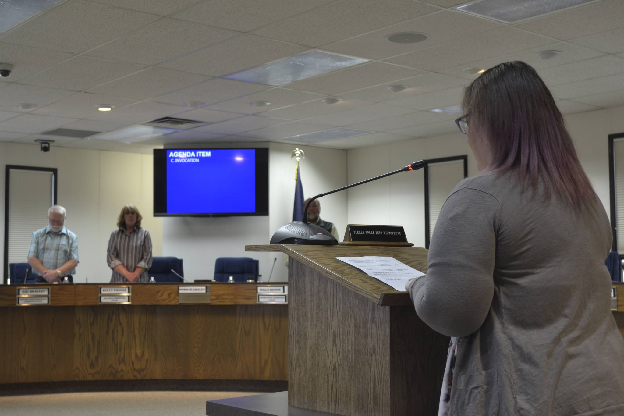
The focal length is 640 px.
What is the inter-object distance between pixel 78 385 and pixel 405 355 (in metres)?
4.66

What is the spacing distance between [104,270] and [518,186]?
948cm

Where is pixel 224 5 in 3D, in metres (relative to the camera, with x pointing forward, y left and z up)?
(3.88, 0.53, 1.22)

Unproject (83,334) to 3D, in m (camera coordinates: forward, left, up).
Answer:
(5.38, 1.91, -1.06)

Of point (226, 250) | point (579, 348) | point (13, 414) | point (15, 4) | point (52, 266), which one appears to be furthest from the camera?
point (226, 250)

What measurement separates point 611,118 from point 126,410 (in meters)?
5.73

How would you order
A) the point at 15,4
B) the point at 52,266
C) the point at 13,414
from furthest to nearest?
the point at 52,266
the point at 13,414
the point at 15,4

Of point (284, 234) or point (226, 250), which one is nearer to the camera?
point (284, 234)

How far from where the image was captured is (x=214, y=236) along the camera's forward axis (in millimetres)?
9094

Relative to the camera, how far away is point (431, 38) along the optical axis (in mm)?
4527

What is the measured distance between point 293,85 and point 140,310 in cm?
241

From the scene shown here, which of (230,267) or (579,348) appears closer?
(579,348)

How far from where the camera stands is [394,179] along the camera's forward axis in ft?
30.5

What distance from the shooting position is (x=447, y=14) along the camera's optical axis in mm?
4062

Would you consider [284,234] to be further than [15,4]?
No

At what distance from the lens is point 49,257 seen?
6.60 meters

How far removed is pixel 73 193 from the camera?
9539 mm

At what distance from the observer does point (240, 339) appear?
5414mm

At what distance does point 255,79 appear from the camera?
567 cm

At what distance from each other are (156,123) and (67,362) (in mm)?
3280

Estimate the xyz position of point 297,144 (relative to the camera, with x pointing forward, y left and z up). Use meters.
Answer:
(9.28, 0.20, 0.93)

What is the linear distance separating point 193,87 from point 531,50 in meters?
2.96

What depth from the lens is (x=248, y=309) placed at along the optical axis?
5.42 metres
